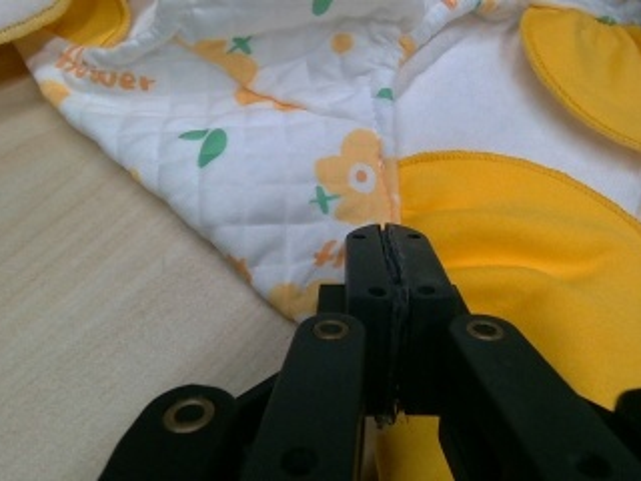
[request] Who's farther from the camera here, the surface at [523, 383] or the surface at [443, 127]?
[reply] The surface at [443, 127].
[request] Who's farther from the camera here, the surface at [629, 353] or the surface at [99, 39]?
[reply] The surface at [99, 39].
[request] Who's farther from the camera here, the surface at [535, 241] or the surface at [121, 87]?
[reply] The surface at [121, 87].
